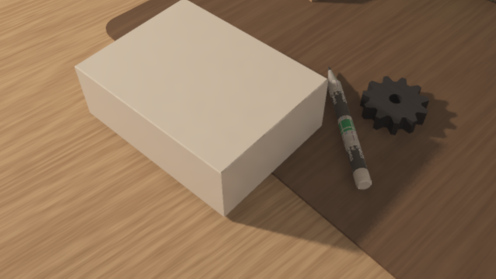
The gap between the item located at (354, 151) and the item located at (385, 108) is 0.011 meters.
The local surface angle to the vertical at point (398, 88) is 90 degrees.
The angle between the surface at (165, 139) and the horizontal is 90 degrees.
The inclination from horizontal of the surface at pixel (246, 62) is 0 degrees.
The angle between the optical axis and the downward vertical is 40 degrees.
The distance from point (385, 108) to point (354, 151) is 0.052 meters.
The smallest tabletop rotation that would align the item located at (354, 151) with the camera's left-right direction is 84 degrees.
